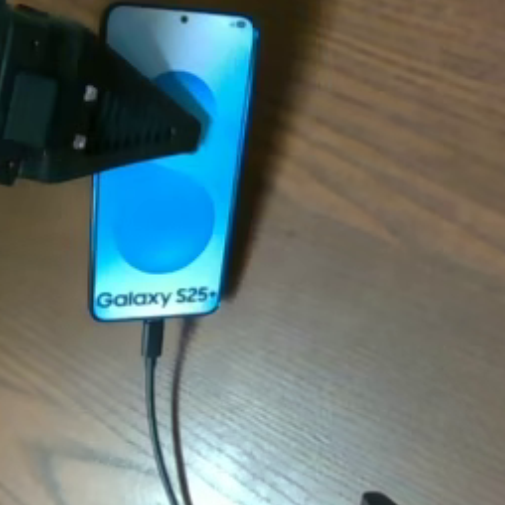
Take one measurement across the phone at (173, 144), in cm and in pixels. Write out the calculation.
Real size ≈ 15.5 cm
Edges: (165, 316), (181, 8)
Size in the image = √((181 − 165)² + (316 − 8)²) = 308 px
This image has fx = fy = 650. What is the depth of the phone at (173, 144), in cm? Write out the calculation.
Distance = focal length × real size ÷ size in the image = 650 × 15.5 ÷ 308 = 32.7 cm
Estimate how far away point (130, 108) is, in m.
0.288
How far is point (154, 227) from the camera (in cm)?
33.9
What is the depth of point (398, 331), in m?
0.345
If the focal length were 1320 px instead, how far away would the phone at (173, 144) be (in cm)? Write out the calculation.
Distance = focal length × real size ÷ size in the image = 1320 × 15.5 ÷ 308 = 66.4 cm
